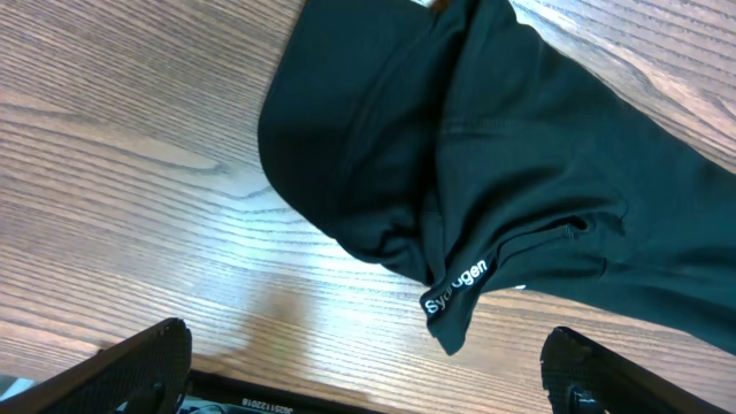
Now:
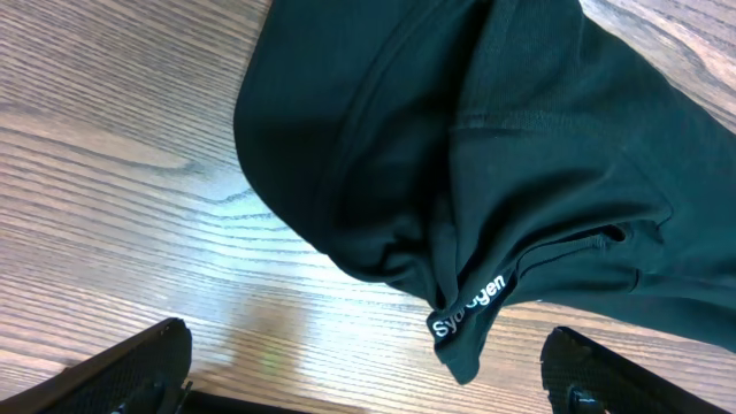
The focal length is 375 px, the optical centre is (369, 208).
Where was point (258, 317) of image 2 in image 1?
[271, 304]
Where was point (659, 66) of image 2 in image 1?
[613, 83]
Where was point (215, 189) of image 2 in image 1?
[239, 186]
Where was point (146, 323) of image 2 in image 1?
[172, 309]
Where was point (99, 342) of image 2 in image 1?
[131, 325]
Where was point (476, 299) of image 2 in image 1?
[461, 279]
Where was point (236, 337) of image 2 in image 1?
[251, 322]
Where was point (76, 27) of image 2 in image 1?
[133, 53]
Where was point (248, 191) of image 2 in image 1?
[267, 188]
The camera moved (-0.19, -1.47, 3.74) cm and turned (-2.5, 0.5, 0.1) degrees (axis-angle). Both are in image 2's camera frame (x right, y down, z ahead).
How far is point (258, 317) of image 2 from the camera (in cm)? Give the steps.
Match in image 1: (271, 304)
Lens distortion: small
Corrected for the turn = (271, 304) rotated by (2.5, -0.5, -0.1) degrees = (269, 287)
Disparity in y = 287 - 317 = -30 px
Pixels from centre = 287 - 208 = 79 px
Depth = (focal length × move down - pixels from centre × move ahead) / disparity = (375 × (-1.47) - 79 × 3.74) / (-30) = (-551.25 - 295.46) / (-30) = -846.71 / (-30) = 28.2 cm
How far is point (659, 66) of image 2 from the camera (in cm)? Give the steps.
Match in image 1: (613, 83)
Lens distortion: small
Corrected for the turn = (613, 83) rotated by (2.5, -0.5, -0.1) degrees = (612, 65)
Disparity in x = 612 - 659 = -47 px
Pixels from centre = 612 - 369 = 243 px
Depth = (focal length × move right - pixels from centre × move ahead) / disparity = (375 × (-0.19) - 243 × 3.74) / (-47) = (-71.25 - 908.82) / (-47) = -980.07 / (-47) = 20.9 cm
